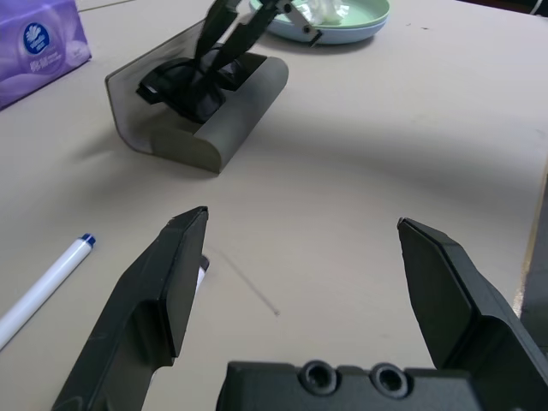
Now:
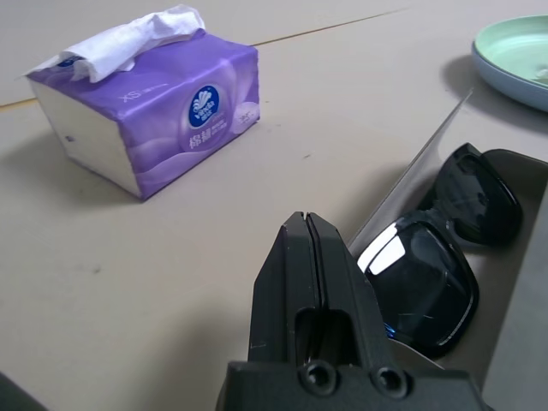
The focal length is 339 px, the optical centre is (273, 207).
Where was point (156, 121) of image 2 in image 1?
out of view
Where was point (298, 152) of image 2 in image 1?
hidden
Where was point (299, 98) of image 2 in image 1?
[125, 44]
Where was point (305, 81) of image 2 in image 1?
[131, 34]
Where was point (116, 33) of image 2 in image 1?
out of view
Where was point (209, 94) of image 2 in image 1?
[38, 29]
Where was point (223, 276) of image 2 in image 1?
[69, 136]
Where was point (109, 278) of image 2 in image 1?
out of view
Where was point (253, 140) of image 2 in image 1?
[87, 71]
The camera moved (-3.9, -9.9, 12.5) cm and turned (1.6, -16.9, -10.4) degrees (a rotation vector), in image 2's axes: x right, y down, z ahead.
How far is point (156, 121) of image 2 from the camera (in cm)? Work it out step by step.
In image 1: out of view, so can't triangulate
Depth ≈ 18.3 cm
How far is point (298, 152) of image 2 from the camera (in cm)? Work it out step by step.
In image 1: hidden, so can't triangulate
Depth ≈ 23.9 cm
